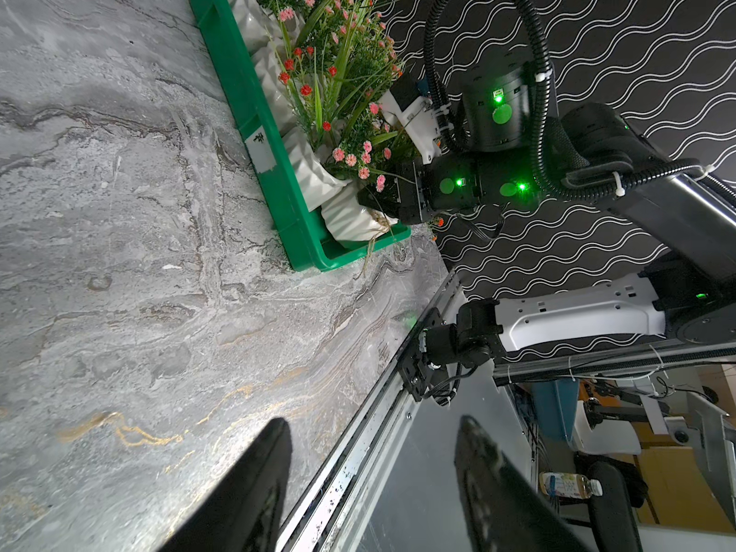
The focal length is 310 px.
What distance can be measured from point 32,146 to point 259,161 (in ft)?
0.60

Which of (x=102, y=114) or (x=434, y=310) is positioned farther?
(x=434, y=310)

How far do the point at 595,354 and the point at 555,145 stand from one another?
2.046ft

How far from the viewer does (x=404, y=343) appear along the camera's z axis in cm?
53.9

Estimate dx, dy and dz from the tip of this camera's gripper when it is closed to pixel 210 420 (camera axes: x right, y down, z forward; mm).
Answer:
(-135, 67, 172)

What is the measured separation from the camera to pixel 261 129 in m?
0.35

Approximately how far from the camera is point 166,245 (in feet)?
0.91

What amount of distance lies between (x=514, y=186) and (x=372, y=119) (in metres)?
0.16

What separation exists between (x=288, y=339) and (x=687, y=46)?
756 mm

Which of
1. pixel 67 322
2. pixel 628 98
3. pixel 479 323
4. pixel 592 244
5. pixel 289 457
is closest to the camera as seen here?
pixel 289 457

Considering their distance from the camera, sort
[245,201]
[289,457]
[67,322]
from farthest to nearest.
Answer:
[245,201] > [67,322] > [289,457]

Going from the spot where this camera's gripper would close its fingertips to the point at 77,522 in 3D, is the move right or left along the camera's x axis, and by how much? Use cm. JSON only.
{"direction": "left", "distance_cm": 17.8}

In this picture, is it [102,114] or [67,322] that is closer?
[67,322]

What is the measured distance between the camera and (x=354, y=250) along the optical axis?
0.39 meters

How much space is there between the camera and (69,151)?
0.24 meters

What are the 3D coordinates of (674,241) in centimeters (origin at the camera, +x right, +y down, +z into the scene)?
(28.9, -3.1, 28.2)

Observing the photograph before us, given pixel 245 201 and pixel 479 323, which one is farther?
pixel 479 323

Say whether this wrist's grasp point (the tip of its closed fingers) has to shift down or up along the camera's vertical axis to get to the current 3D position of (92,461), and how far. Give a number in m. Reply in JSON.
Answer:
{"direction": "down", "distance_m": 0.066}

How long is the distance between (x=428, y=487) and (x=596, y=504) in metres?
1.12

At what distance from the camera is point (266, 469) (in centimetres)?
7.6

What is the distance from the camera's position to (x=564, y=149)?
26.1cm

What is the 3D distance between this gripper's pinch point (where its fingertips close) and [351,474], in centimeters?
32.2

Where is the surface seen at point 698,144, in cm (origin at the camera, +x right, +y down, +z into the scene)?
(57.2, -21.3, 51.0)

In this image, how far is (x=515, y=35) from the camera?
59.0 cm

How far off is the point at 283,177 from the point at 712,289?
465 millimetres

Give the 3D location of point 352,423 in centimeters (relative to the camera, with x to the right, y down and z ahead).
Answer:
(-1.9, 17.2, 39.5)

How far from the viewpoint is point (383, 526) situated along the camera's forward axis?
386 mm
